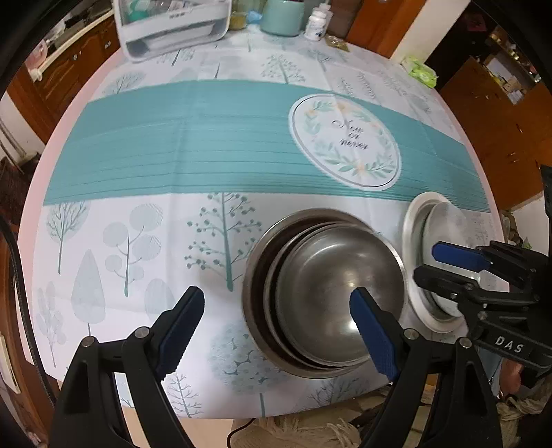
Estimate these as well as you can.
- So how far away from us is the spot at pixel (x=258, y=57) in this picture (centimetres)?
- Approximately 33.1 centimetres.
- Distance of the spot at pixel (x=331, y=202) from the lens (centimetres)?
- Approximately 25.3 centimetres.
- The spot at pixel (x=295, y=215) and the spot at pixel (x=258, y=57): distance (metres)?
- Approximately 0.389 metres.
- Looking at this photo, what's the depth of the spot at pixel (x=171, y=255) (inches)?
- Approximately 7.9 inches.
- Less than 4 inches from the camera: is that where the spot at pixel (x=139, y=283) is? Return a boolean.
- False
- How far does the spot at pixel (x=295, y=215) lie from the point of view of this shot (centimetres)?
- Approximately 18.1 centimetres.
